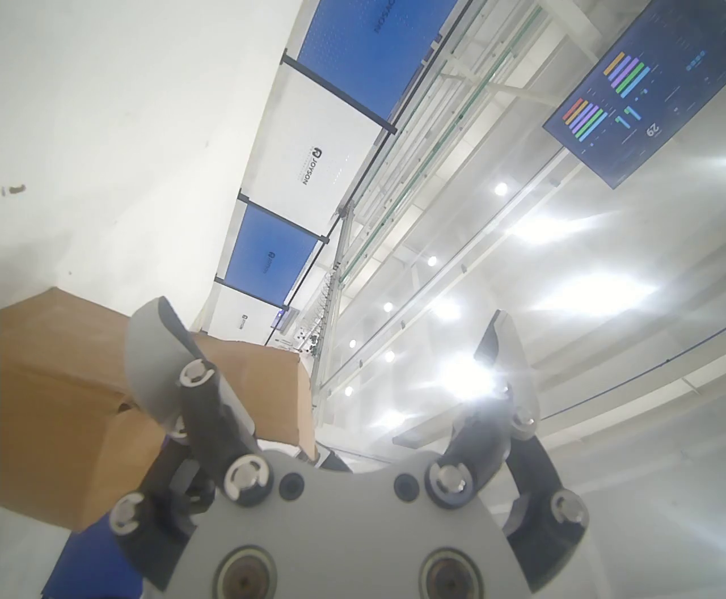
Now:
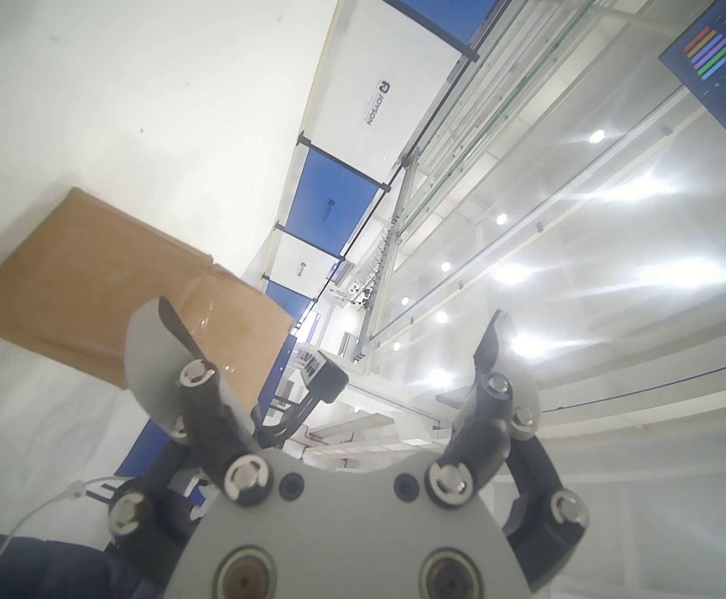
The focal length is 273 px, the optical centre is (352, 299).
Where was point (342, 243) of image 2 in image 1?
[286, 292]
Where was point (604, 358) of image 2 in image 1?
[537, 379]
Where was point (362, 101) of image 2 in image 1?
[297, 163]
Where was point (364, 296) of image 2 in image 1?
[311, 343]
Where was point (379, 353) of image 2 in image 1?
[331, 401]
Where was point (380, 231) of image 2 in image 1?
[323, 278]
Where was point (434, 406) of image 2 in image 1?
[391, 450]
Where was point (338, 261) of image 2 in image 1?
[281, 310]
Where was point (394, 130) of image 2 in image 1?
[328, 188]
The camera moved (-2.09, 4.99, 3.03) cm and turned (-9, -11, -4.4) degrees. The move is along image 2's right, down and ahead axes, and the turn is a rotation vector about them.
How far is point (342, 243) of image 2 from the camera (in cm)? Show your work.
Match in image 1: (286, 292)
Lens distortion: small
Corrected for the turn = (286, 292) rotated by (9, 11, 4.4) degrees = (341, 246)
Disparity in y = 246 − 243 = 3 px, too small to triangulate
Depth ≈ 401.7 cm
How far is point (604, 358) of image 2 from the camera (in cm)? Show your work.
Match in image 1: (537, 379)
Lens distortion: too large to triangulate
Depth ≈ 390.8 cm
